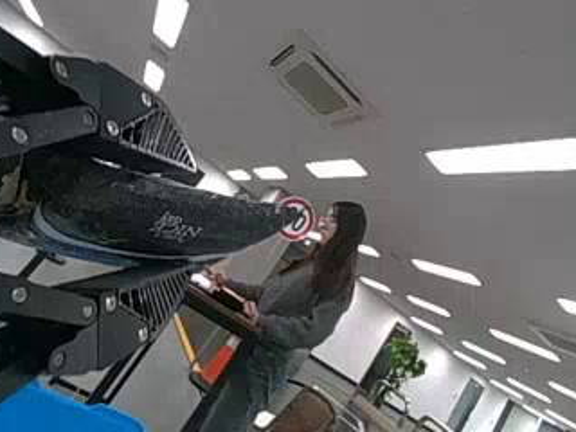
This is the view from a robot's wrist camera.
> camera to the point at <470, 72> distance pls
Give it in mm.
The depth is 2167 millimetres.
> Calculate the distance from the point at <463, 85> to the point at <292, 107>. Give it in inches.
My estimate is 83.4 inches.
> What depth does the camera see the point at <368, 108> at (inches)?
Somewhere near 127.2 inches.
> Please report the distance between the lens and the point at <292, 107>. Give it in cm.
Depth: 411.4 centimetres.
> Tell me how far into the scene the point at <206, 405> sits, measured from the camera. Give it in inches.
Looks like 55.8 inches.
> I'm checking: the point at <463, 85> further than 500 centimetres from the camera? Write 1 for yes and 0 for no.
0
